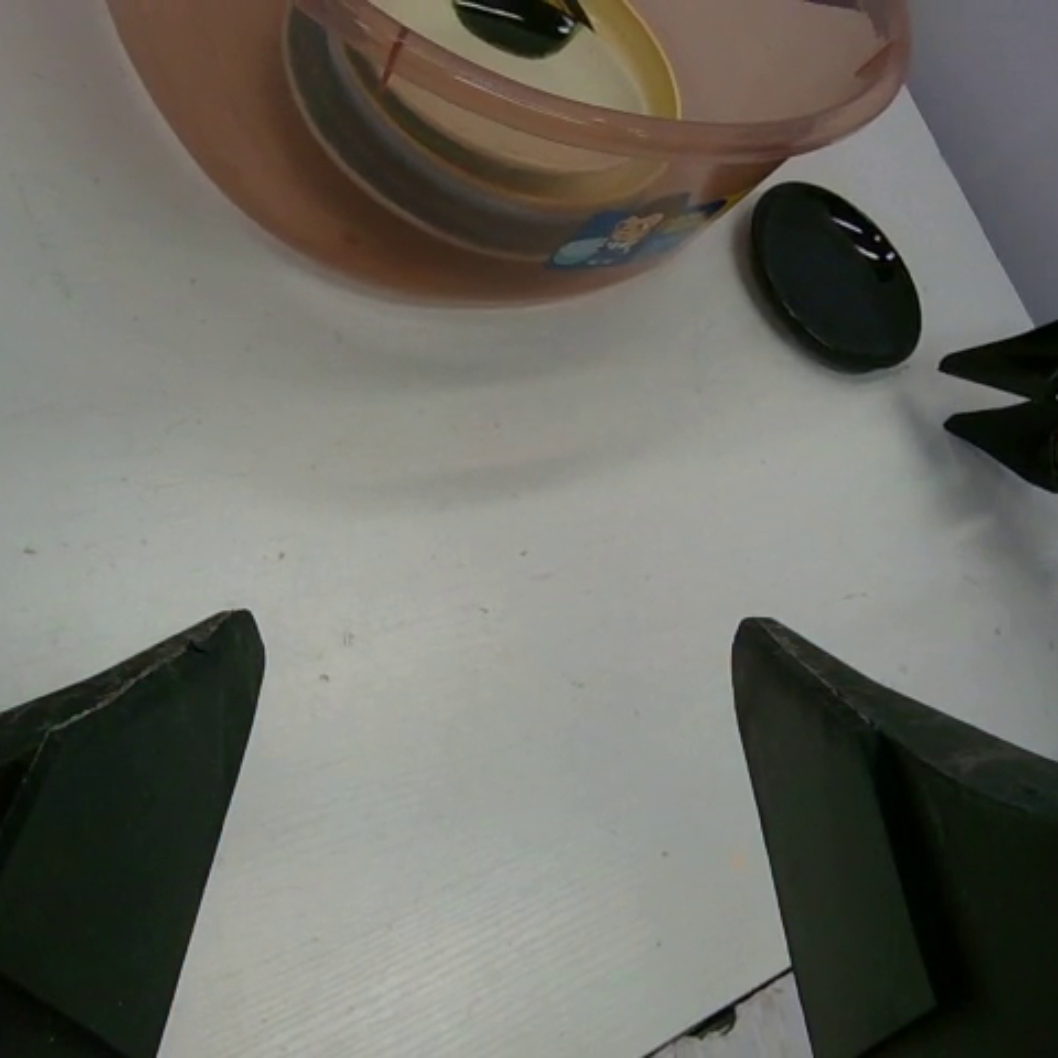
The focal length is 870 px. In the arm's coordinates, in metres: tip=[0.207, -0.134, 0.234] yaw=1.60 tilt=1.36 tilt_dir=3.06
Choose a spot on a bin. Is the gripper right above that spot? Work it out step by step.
Bin: pixel (497, 208)
Where the gripper would land: (249, 805)
Error right in the picture: about 0.058 m
Error up in the picture: about 0.250 m
Picture right, in the arm's axes = (cos(yaw), sin(yaw)) = (cos(1.60), sin(1.60)) = (-0.029, 1.000)
Picture up, in the arm's axes = (-sin(yaw), cos(yaw)) = (-1.000, -0.029)
Move = error right * picture right + error up * picture up = 0.058 * (-0.029, 1.000) + 0.250 * (-1.000, -0.029) = (-0.252, 0.051) m
Goal = tip + move = (0.207, -0.134) + (-0.252, 0.051) = (-0.045, -0.083) m
Distance to move = sqrt((-0.252)^2 + 0.051^2) = 0.257 m
Lined up (within 0.02 m)? 0.257 >= 0.02, so no
